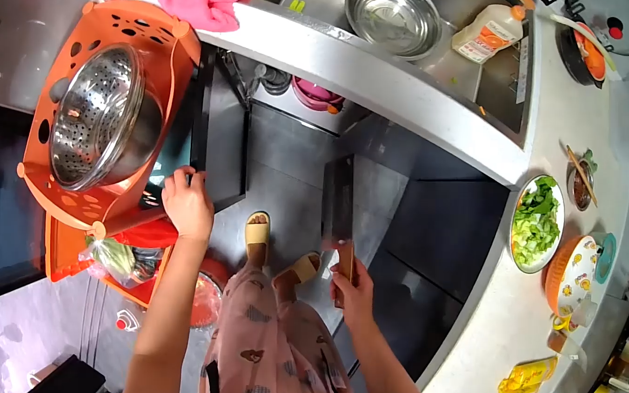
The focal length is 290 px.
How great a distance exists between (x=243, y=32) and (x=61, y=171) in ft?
1.495

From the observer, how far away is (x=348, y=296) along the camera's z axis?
18.43 inches

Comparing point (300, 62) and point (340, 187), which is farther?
point (340, 187)

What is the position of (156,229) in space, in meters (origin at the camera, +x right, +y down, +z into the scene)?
(-0.384, 0.089, 0.623)

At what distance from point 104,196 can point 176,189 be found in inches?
10.54

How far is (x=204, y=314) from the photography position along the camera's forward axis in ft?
3.291

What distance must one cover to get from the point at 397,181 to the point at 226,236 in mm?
820

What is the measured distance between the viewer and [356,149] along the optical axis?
127.7 cm

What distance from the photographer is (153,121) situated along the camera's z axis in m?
0.457

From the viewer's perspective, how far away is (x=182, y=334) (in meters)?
0.359

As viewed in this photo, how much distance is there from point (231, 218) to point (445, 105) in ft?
3.308

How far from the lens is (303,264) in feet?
4.045

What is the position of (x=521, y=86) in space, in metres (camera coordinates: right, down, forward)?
(0.505, -0.242, 0.517)

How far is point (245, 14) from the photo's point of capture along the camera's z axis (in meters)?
0.420

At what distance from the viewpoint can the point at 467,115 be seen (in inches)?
18.84

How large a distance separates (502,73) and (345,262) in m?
0.679

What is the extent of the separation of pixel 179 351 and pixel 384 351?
1.058 ft

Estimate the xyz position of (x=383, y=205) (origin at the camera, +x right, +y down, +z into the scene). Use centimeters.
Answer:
(31.5, 4.2, 127.9)

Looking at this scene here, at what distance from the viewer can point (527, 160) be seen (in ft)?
1.659
